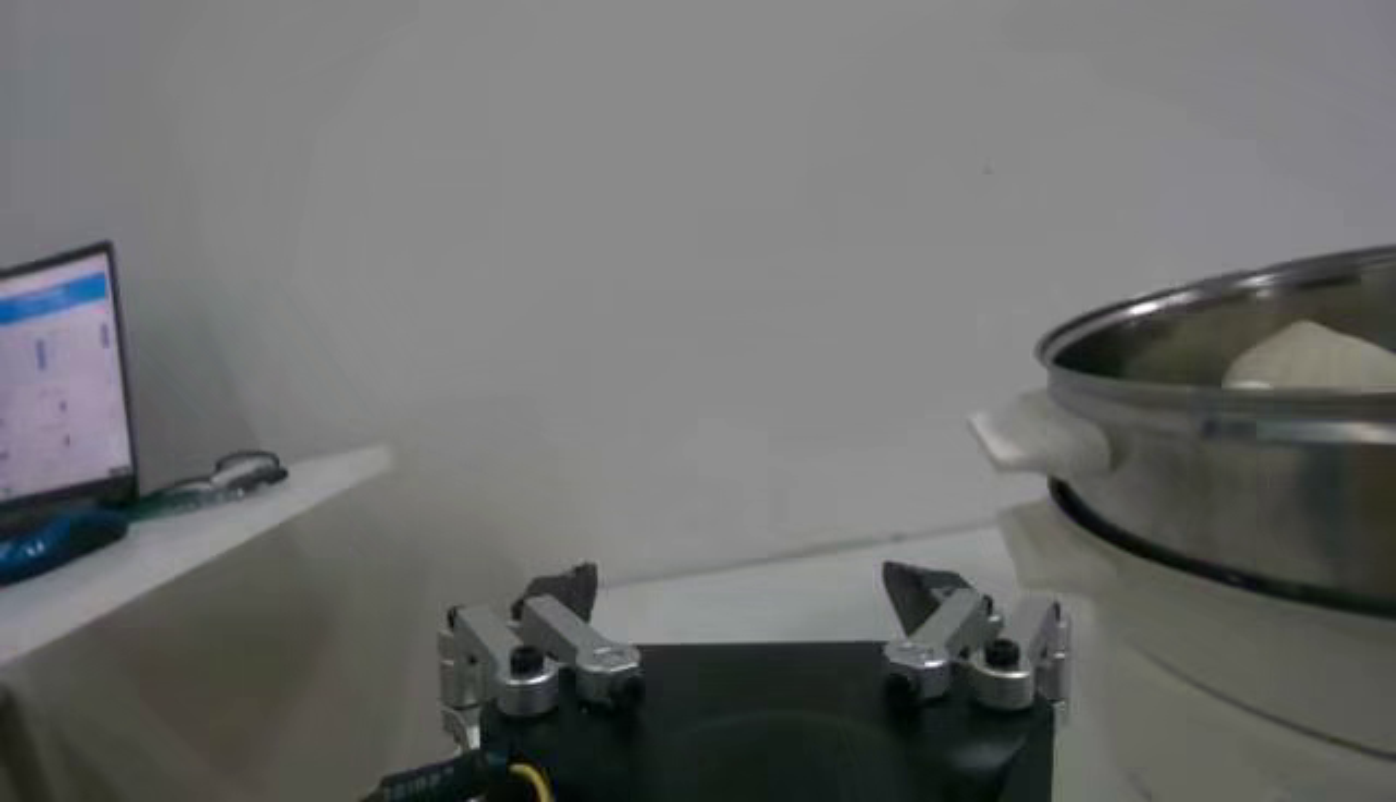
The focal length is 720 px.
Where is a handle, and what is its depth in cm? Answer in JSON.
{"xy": [1035, 439], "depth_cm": 30.8}
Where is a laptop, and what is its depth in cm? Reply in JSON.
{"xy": [66, 393], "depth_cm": 69.9}
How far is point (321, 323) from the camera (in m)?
0.747
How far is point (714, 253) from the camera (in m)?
0.670
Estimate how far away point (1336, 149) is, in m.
0.572
